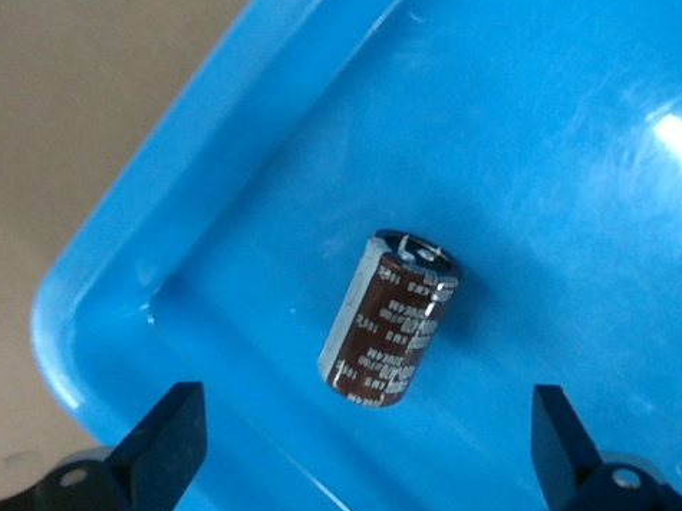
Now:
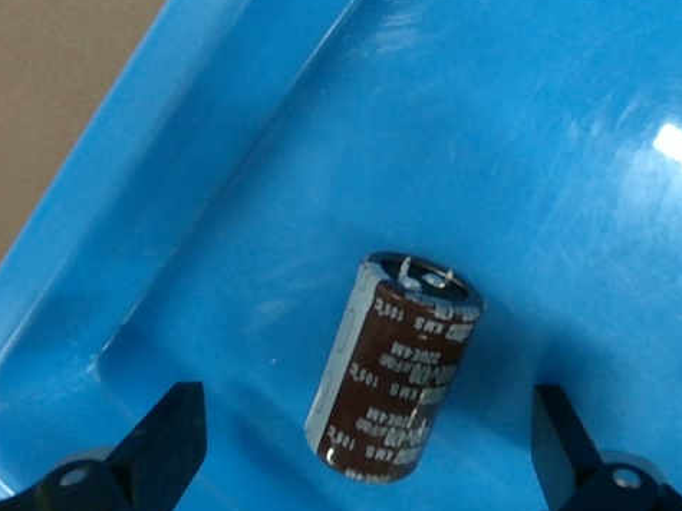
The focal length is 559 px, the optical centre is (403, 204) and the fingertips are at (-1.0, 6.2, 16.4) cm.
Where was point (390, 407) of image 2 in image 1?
[385, 348]
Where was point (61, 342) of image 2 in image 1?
[123, 286]
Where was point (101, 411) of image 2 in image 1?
[152, 340]
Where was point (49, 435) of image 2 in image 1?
[114, 355]
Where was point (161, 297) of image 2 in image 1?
[204, 252]
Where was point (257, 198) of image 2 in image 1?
[288, 177]
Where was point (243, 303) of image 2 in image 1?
[271, 258]
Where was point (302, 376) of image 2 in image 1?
[317, 317]
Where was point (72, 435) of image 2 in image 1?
[131, 357]
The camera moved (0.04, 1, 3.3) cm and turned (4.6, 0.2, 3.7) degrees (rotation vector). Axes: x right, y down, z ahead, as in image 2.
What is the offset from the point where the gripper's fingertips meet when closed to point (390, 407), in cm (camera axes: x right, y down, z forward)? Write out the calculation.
Same point in image 1: (385, 348)
Lens distortion: small
Without the rotation = (385, 348) rotated by (-4.6, -0.2, -3.7) degrees = (394, 398)
Parallax in y = 398 − 407 = -9 px, too small to triangulate
Depth ≈ 12.4 cm
Right of the camera = (x − centre x) × depth / focal length = (390 − 403) × 12.4 / 559 = -0.3 cm
Down from the camera = (y − centre y) × depth / focal length = (407 − 204) × 12.4 / 559 = 4.5 cm
Offset = (right, down, depth) − fingertips = (-0.3, 4.5, 12.4) − (-1.0, 6.2, 16.4) = (0.7, -1.7, -4.0) cm
Between the fingers? no
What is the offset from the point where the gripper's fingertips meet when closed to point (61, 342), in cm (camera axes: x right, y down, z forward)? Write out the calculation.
Same point in image 1: (123, 286)
Lens distortion: small
Without the rotation = (123, 286) rotated by (-4.6, -0.2, -3.7) degrees = (123, 351)
Parallax in x = 123 − 61 = 62 px
Pixels from centre = 123 − 403 = -280 px
Depth = (focal length × move right − pixels from centre × move ahead) / parallax = (559 × 0.04 − (-280) × 3.3) / 62 = (22.36 − (-924)) / 62 = 946.36 / 62 = 15.3 cm
Right of the camera = (x − centre x) × depth / focal length = (61 − 403) × 15.3 / 559 = -9.4 cm
Down from the camera = (y − centre y) × depth / focal length = (342 − 204) × 15.3 / 559 = 3.8 cm
Offset = (right, down, depth) − fingertips = (-9.4, 3.8, 15.3) − (-1.0, 6.2, 16.4) = (-8.4, -2.4, -1.1) cm
Between the fingers? no
